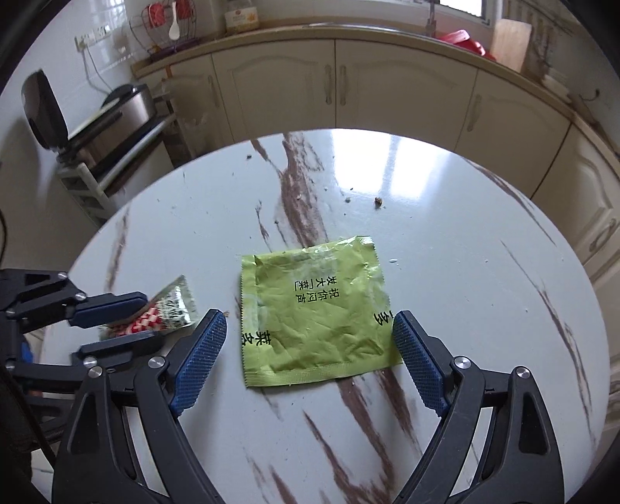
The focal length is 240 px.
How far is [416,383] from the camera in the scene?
0.079m

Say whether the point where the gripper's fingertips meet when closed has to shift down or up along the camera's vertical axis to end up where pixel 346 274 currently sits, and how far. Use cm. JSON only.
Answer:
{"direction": "up", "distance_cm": 2.3}

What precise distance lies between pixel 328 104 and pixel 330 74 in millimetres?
105

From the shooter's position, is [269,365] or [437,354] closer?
[437,354]

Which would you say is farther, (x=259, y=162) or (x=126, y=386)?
(x=259, y=162)

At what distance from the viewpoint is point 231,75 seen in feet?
1.965

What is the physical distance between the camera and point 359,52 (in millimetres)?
470

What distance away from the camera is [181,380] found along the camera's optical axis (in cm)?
6.5

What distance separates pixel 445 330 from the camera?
0.108 m

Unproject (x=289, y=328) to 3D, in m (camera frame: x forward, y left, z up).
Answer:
(0.110, 0.009, -0.038)

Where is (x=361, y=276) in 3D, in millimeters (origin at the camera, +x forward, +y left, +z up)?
(124, -28, -14)

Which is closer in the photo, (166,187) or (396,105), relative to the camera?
(166,187)

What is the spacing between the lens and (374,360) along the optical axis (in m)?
0.104

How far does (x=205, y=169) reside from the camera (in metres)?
0.200

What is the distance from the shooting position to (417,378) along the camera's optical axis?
0.256 feet

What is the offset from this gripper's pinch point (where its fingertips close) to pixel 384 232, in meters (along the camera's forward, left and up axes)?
(0.017, -0.048, 0.047)

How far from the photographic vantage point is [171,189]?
0.617ft

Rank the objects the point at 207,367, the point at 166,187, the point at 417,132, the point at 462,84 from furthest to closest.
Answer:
1. the point at 417,132
2. the point at 462,84
3. the point at 166,187
4. the point at 207,367

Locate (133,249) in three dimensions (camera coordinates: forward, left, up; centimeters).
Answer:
(15.2, 13.7, 0.0)

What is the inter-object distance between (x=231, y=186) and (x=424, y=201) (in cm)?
15.1

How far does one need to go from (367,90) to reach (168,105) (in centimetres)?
65.3

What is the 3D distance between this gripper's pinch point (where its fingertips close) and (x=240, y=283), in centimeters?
4.3

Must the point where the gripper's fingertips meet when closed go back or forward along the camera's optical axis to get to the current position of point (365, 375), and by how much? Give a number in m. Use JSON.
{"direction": "back", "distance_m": 0.029}

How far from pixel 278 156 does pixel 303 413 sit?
0.636ft

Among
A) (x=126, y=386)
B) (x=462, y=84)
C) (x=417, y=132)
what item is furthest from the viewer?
(x=417, y=132)

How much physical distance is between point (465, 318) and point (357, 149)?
0.543 ft

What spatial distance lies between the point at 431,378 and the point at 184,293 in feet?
0.436
